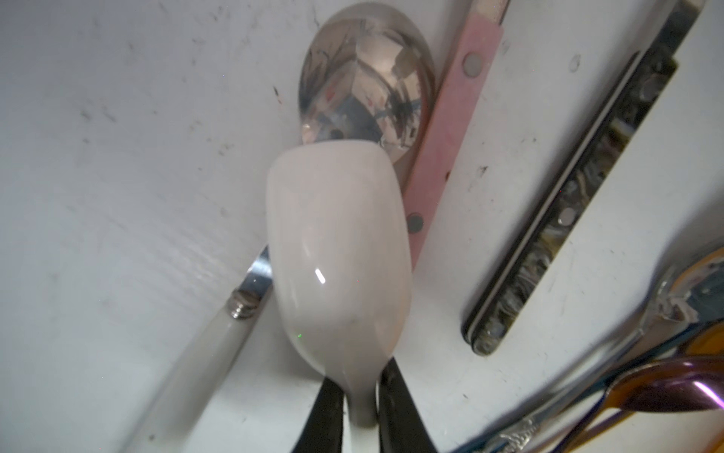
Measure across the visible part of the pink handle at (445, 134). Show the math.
Actual size: about 1.2 cm
Endpoints: (428, 128), (462, 140)
Apparent size = sqrt((462 - 428)^2 + (140 - 128)^2) = 36 px
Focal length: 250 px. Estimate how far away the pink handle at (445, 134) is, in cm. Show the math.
Depth = focal length * actual size / apparent size = 250 * 1.2 / 36 = 8.3 cm
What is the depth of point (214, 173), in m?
0.07
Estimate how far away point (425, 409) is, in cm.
10.8
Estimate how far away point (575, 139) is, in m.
0.10
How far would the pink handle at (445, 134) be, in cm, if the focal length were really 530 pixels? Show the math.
Depth = focal length * actual size / apparent size = 530 * 1.2 / 36 = 17.7 cm
